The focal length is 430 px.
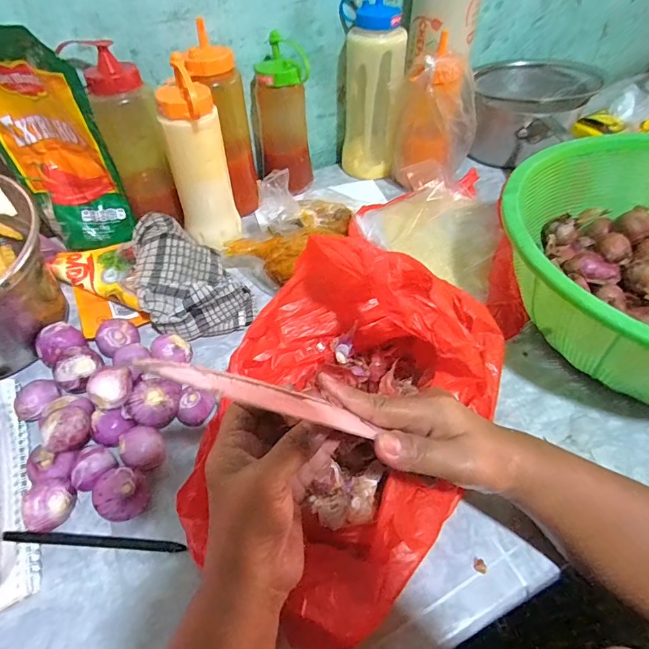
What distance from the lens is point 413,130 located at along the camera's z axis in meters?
0.611

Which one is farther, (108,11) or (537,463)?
(108,11)

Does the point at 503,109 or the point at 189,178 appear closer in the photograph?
the point at 189,178

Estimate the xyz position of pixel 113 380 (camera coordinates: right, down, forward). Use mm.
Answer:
(-185, 49, 377)

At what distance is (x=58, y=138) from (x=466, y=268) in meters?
0.511

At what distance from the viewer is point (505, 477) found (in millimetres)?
272

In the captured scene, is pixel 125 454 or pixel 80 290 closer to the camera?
pixel 125 454

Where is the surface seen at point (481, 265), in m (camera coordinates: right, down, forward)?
(0.187, -0.070, 0.513)

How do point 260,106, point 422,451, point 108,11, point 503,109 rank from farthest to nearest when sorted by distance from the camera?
point 503,109, point 260,106, point 108,11, point 422,451

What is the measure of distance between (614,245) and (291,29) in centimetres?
49.0

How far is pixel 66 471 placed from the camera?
14.33 inches

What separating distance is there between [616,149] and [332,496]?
1.709ft

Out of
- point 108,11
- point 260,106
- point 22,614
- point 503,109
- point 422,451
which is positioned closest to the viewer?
point 422,451

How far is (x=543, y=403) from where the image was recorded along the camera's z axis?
42.7 centimetres

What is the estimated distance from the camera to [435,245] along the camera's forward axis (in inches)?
21.19

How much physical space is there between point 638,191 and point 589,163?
0.297 ft

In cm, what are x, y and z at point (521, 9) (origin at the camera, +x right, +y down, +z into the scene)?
(32.5, -52.0, 71.2)

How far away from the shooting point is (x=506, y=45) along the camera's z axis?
73.9 centimetres

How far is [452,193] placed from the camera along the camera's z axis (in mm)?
615

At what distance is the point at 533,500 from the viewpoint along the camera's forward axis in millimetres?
288

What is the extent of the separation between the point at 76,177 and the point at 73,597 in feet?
1.499

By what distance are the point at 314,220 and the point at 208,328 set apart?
18.6 centimetres

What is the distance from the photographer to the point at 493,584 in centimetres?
32.4
